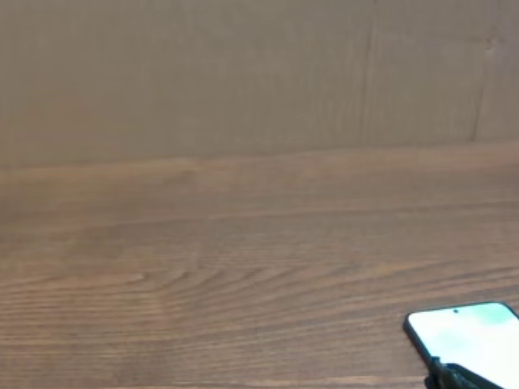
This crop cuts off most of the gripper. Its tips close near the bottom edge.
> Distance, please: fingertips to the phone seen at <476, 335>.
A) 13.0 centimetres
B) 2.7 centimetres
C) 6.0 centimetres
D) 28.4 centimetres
D
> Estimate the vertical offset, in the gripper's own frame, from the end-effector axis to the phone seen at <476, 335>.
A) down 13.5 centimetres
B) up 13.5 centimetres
A
